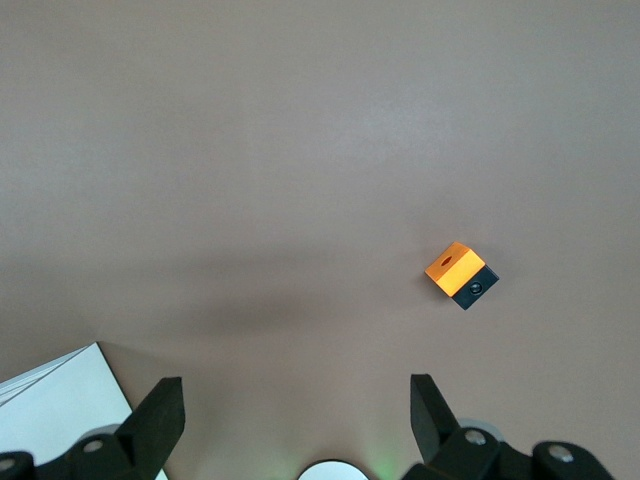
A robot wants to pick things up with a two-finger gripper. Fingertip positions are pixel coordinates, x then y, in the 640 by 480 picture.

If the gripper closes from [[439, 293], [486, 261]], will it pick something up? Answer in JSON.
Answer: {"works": true}

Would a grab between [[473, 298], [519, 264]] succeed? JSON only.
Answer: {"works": false, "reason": "finger_hits_object"}

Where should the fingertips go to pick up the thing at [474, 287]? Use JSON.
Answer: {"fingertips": [[442, 295], [481, 256]]}

